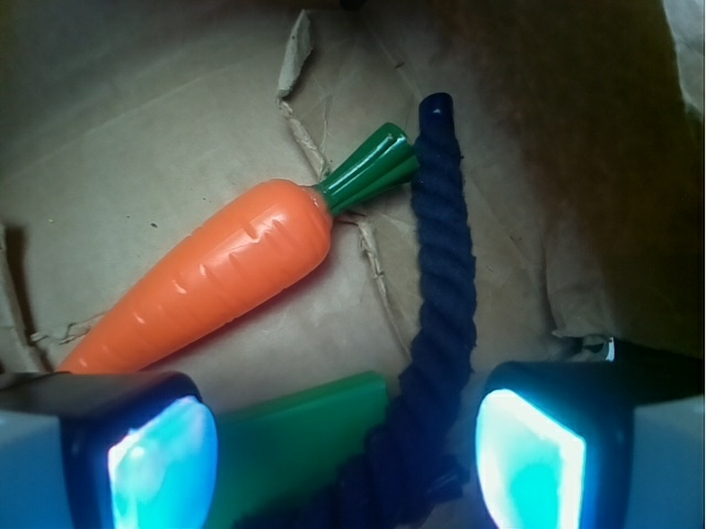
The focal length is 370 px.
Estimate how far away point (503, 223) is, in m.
0.134
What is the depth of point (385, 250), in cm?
12.8
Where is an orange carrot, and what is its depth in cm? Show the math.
Pixel: (268, 237)
Opposite edges: (209, 218), (263, 301)
Size in pixels = √((263 − 209)² + (301 − 218)²) = 99 px
Real size ≈ 2.8 cm
Depth = focal length × real size ÷ size in pixels = 370 × 2.8 ÷ 99 = 10.5 cm
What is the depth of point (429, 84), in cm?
13.3
